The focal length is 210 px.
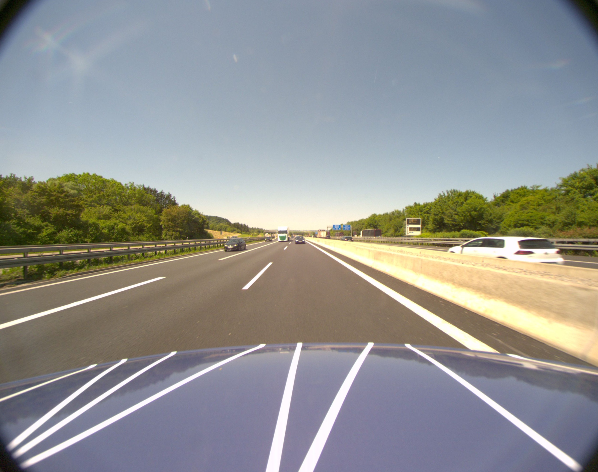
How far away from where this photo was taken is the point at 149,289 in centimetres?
705

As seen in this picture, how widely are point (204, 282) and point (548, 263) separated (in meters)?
11.5

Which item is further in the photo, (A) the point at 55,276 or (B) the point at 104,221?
(B) the point at 104,221

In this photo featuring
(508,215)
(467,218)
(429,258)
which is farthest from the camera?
(467,218)

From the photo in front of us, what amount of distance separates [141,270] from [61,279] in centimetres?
292

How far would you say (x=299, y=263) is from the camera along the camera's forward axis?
1239 cm

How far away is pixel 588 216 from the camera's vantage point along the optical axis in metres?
29.0

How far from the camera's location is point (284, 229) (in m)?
54.0

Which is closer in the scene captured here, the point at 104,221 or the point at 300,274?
the point at 300,274

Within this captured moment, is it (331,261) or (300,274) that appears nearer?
(300,274)

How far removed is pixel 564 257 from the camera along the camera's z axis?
6.22 m

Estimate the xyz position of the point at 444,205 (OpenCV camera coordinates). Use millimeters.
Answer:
(40151, -9248, 58421)

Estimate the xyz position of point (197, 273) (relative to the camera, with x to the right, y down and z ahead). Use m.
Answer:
(-4.78, 1.65, 9.82)

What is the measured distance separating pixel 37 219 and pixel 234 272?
100 feet

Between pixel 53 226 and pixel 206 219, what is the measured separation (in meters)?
38.7

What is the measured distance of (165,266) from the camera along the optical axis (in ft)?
41.8

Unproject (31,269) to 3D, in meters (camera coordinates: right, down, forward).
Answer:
(-12.32, 1.43, 9.65)

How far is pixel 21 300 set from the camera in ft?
20.6

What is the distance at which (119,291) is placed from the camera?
275 inches

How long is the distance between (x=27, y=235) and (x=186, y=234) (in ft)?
99.4

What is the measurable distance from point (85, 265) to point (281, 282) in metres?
11.7

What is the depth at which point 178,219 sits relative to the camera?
51465mm

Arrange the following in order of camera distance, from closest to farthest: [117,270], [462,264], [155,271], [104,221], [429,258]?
[462,264], [429,258], [155,271], [117,270], [104,221]
